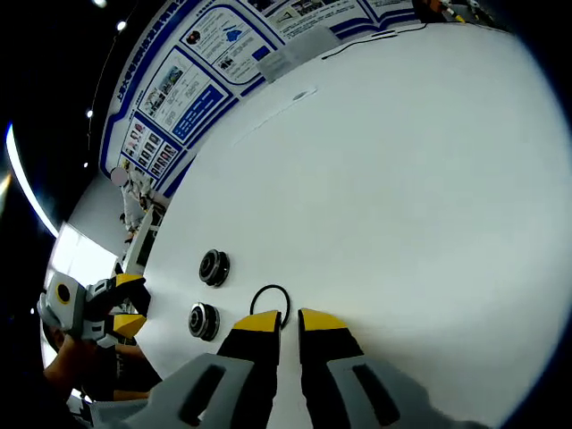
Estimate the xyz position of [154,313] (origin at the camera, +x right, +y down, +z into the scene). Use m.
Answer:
(-0.305, 0.205, 0.307)

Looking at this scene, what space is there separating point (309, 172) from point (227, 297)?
161 mm

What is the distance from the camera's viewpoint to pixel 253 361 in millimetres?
54

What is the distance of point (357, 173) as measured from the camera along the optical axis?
6.23 inches

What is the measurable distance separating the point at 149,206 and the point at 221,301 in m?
2.297

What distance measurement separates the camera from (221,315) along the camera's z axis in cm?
17.6

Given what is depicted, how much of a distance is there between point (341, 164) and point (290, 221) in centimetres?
7.6

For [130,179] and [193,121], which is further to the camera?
[193,121]

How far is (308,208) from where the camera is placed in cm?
17.5

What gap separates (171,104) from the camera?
1.742 metres

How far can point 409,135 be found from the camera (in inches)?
5.46

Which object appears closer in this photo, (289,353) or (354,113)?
(289,353)

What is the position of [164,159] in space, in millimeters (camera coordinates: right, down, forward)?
(-2086, -1036, 2510)

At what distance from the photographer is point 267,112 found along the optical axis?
459mm

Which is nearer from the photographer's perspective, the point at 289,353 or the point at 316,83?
the point at 289,353

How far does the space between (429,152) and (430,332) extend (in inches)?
5.28

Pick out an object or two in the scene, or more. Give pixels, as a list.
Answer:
- thin black rubber ring (270, 301)

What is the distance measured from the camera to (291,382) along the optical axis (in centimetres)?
9.8
